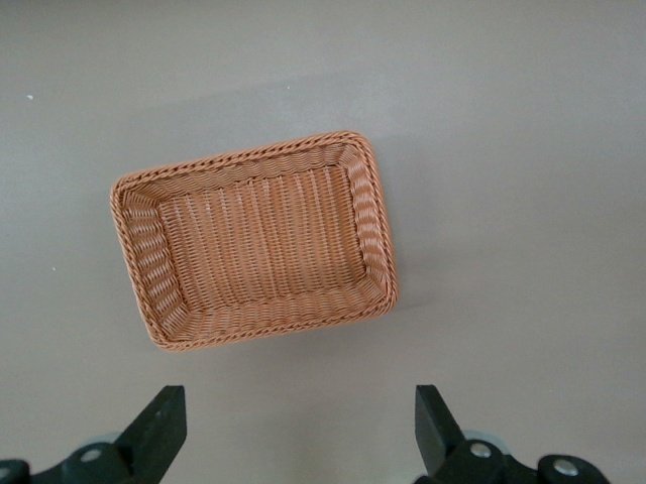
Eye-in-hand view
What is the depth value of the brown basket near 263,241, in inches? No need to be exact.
approximately 22 inches
